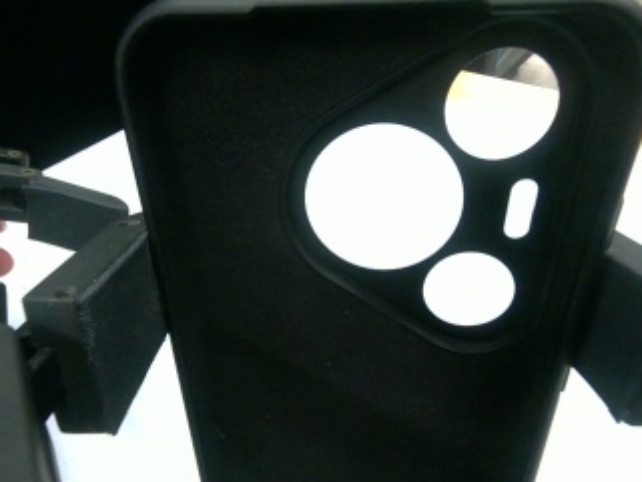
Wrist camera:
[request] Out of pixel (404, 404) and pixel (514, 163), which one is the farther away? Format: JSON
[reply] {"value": "pixel (404, 404)"}
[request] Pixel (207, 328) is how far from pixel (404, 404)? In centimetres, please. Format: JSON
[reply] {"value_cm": 4.3}
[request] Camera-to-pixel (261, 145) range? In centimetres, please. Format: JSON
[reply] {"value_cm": 7.0}
